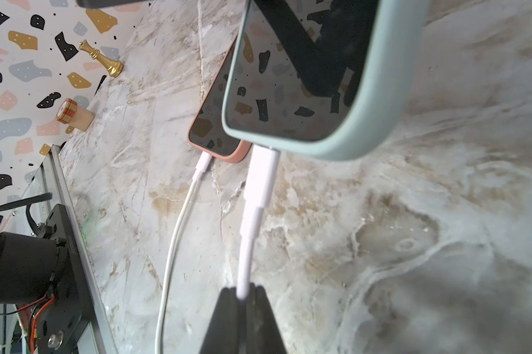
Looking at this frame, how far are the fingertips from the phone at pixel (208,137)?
146 millimetres
